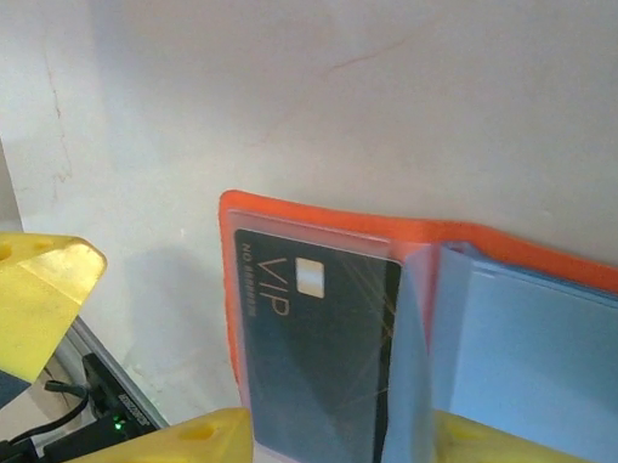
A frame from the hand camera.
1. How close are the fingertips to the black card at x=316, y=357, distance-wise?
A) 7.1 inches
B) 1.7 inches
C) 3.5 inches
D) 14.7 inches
B)
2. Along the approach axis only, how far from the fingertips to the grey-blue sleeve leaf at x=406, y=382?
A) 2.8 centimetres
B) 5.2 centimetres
A)
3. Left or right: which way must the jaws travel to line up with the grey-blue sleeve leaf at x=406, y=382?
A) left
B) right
B)
